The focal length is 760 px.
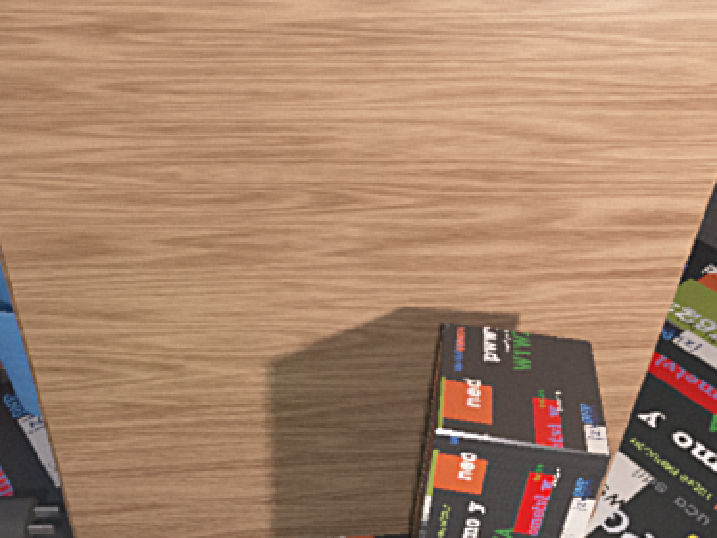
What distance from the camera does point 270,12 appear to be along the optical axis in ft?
0.94

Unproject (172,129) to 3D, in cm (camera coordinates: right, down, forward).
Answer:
(-7.7, -5.7, 31.0)

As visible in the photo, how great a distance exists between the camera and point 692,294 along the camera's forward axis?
717 millimetres

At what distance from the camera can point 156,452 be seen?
0.42 m

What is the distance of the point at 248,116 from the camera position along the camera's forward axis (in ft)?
1.02

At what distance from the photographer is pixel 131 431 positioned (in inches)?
16.21

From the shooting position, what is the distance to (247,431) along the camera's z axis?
16.62 inches

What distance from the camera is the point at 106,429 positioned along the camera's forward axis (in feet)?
1.34

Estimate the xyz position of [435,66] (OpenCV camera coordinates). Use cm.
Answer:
(3.1, -8.2, 30.7)

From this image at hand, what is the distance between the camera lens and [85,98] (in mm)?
298

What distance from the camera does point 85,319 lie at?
0.36 m
